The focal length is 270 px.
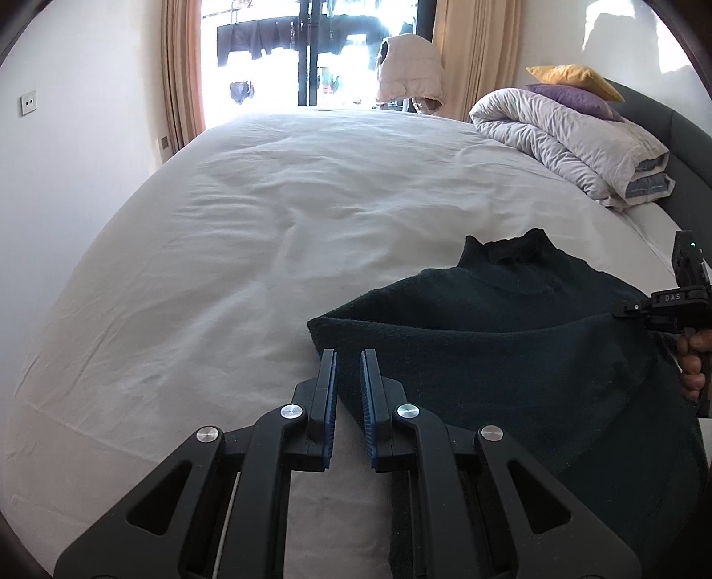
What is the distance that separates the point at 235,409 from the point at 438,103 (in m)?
2.505

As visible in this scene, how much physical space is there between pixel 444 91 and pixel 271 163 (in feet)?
7.313

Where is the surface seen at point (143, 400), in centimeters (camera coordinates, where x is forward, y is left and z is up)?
(14.8, 14.6, -8.0)

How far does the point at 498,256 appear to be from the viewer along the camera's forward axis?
0.975 feet

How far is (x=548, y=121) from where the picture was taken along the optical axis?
787 millimetres

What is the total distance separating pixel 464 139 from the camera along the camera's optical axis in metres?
0.899

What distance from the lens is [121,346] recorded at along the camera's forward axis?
17.4 centimetres

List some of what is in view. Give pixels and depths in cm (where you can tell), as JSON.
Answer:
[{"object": "yellow pillow", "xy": [569, 74]}, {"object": "rolled duvet", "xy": [565, 138]}, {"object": "white bed sheet", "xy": [266, 249], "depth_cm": 28.5}, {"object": "purple pillow", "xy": [574, 99]}, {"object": "window", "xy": [307, 58]}, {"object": "dark green sweater", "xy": [511, 356], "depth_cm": 19.8}]

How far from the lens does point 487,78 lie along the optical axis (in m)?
1.741

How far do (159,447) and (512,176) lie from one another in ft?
2.788

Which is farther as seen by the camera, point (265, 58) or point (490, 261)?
point (265, 58)

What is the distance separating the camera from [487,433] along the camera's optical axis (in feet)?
0.217

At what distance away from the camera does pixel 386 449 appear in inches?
2.66

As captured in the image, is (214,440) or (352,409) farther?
(352,409)

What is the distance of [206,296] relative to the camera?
227 mm

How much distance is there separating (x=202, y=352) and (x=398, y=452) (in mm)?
173

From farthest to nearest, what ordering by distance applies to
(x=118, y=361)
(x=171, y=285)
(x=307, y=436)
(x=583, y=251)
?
(x=583, y=251), (x=171, y=285), (x=118, y=361), (x=307, y=436)

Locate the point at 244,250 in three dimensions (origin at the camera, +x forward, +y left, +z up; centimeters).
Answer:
(27.9, 10.9, 4.1)
